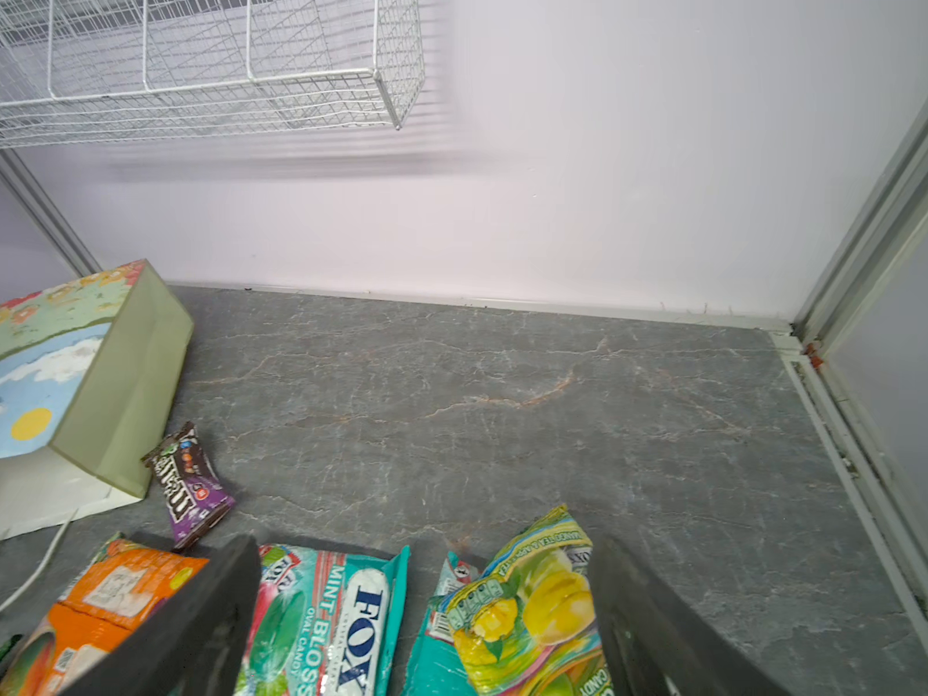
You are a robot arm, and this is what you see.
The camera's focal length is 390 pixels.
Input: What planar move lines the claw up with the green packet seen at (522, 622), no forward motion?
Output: 63mm right and 169mm down
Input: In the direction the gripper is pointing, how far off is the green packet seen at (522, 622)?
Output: approximately 82mm
